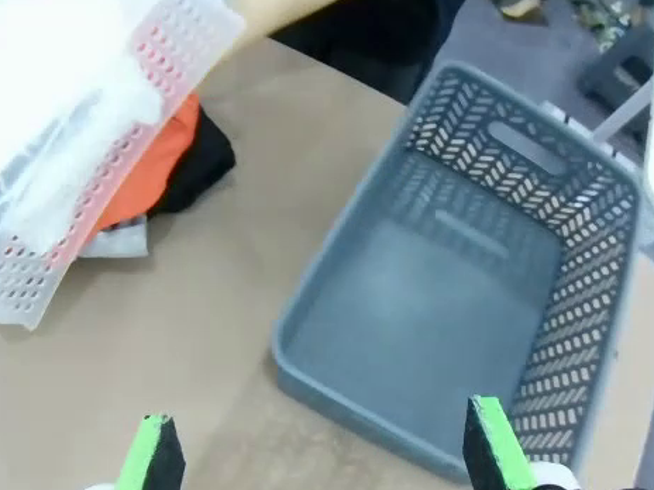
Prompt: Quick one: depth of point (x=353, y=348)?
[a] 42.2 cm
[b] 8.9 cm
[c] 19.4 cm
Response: [a] 42.2 cm

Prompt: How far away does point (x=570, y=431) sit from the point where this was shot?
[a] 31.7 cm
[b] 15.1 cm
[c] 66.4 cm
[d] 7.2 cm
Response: [a] 31.7 cm

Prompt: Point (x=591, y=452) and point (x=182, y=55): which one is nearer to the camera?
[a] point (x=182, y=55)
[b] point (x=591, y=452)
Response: [a] point (x=182, y=55)

